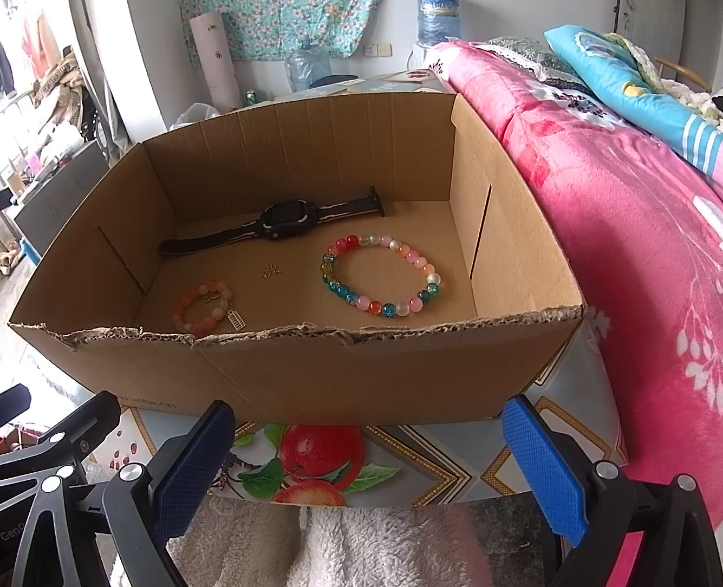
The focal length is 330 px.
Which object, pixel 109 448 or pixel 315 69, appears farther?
pixel 315 69

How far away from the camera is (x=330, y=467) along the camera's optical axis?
6.37 inches

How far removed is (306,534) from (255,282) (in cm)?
20.1

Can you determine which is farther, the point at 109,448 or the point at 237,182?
the point at 237,182

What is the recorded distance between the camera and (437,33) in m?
1.428

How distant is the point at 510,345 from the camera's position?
0.096m

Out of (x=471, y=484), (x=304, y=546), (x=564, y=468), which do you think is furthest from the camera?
(x=304, y=546)

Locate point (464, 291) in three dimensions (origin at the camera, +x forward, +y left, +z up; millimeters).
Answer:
(227, -72, 2)

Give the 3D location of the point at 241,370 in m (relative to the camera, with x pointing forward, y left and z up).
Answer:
(0.114, 0.044, -0.028)

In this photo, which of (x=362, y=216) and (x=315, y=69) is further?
(x=315, y=69)

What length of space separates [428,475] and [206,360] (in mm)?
125

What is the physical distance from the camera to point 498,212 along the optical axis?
0.531 ft

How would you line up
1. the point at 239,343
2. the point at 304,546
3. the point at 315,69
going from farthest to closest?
1. the point at 315,69
2. the point at 304,546
3. the point at 239,343

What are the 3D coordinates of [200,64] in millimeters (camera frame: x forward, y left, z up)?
(1492, 985, 1406)

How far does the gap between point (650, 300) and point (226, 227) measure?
0.373m

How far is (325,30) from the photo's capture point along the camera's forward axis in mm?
1527

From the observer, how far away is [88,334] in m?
0.103

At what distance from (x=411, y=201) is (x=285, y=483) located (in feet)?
0.823

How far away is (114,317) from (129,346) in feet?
0.504

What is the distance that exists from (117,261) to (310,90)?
51.9 cm

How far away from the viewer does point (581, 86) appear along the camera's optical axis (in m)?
0.492

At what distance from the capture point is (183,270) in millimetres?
269

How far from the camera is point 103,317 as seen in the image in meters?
0.198
